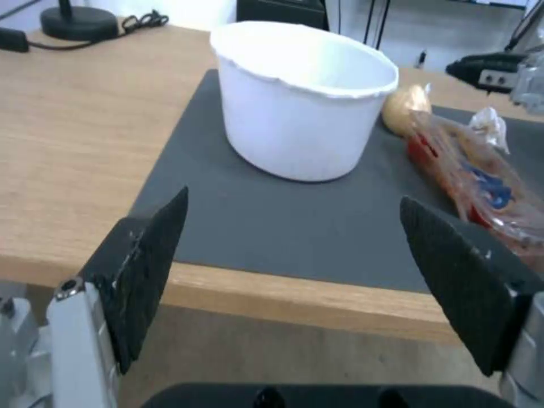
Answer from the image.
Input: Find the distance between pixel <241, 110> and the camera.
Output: 29.7 cm
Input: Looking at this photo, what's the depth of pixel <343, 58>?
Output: 41.2 cm
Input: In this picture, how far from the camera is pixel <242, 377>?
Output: 92.1 cm
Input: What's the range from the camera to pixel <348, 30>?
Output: 272.7 cm
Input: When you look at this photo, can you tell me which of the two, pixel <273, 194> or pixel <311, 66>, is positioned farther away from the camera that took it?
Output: Pixel <311, 66>
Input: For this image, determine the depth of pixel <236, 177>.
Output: 31.3 cm
